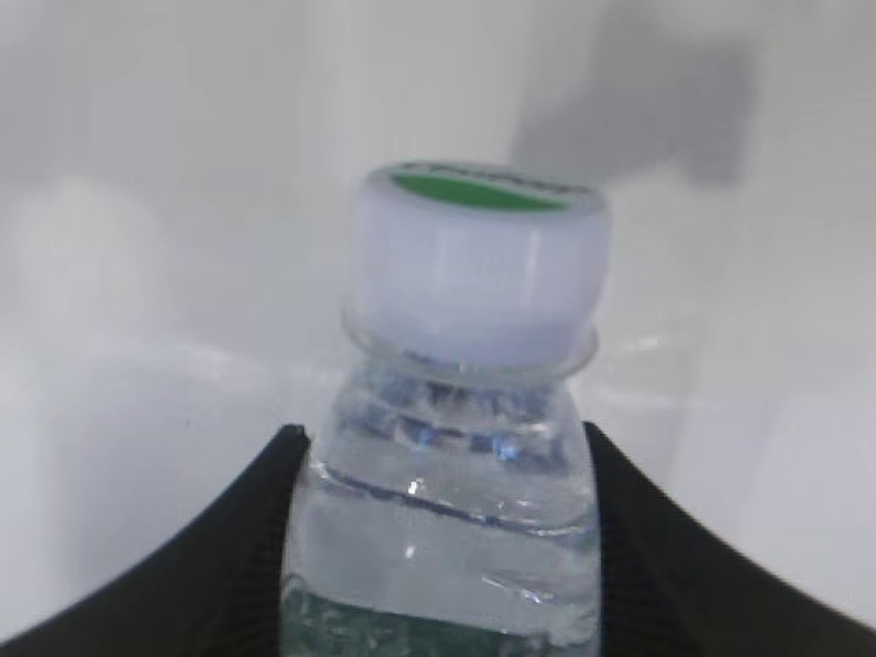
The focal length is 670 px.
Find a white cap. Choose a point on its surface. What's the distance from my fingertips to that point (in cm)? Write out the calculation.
Where the fingertips would meet: pixel (434, 443), depth ≈ 12.1 cm
White cap: pixel (482, 260), depth ≈ 13.4 cm
Ahead = object depth - fingertip depth = 13.4 - 12.1 = 1.3 cm
Right of the fingertips ≈ 0.9 cm
Down from the fingertips ≈ -3.4 cm
Total distance = sqrt(ahead^2 + right^2 + down^2) = sqrt(1.3^2 + 0.9^2 + (-3.4)^2) = 3.7 cm
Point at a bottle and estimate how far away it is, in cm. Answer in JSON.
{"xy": [452, 389], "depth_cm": 14.3}
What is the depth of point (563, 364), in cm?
14.9
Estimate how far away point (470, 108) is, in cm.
13.5
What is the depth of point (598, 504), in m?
0.093
